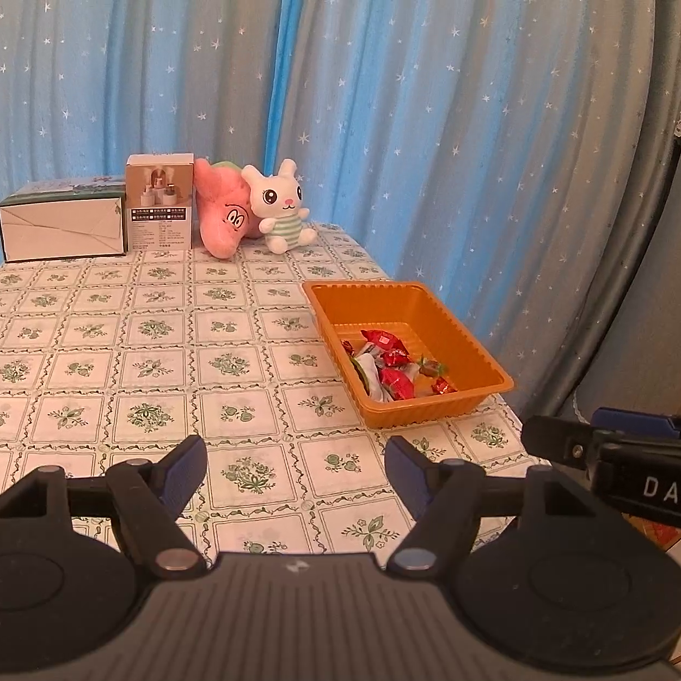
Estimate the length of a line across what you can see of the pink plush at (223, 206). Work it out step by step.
Physical size ≈ 10.9 cm
Edges: (197, 210), (250, 203)
Size in pixels = √((250 − 197)² + (210 − 203)²) = 53 px
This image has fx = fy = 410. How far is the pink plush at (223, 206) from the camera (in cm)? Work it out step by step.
Distance from the camera = focal length × physical size ÷ size in pixels = 410 × 10.9 ÷ 53 = 84.3 cm
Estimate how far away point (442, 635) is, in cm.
4.2
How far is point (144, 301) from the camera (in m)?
0.622
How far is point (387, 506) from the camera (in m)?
0.380
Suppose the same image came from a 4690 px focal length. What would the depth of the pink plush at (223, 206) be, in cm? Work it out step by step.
Distance from the camera = focal length × physical size ÷ size in pixels = 4690 × 10.9 ÷ 53 = 964.5 cm
